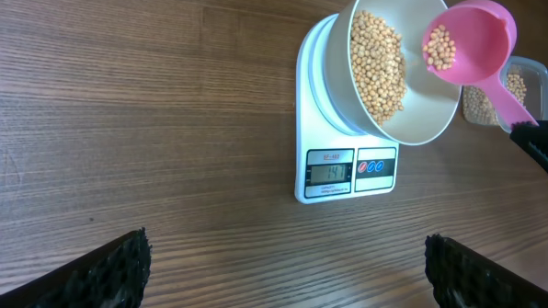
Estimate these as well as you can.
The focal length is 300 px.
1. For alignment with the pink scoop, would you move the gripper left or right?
right
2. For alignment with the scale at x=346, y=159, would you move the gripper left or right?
right
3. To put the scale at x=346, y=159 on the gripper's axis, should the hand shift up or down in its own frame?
down
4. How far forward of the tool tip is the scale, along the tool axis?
236 mm
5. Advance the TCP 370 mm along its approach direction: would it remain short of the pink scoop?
no
